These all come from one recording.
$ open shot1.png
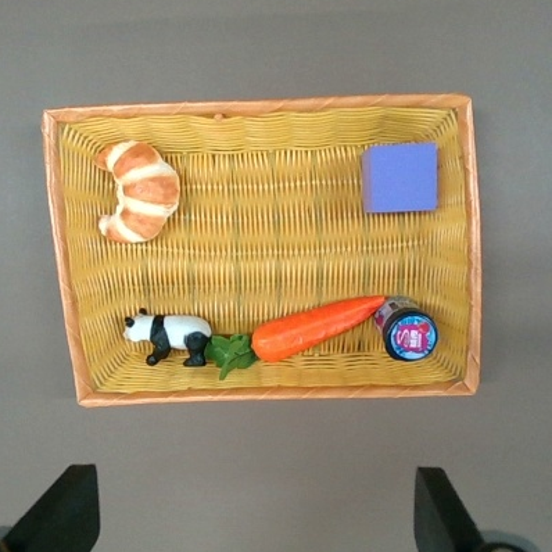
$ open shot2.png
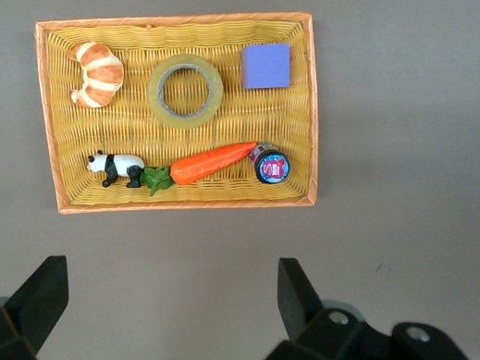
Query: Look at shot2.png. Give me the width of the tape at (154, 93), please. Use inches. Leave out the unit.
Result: 4.5
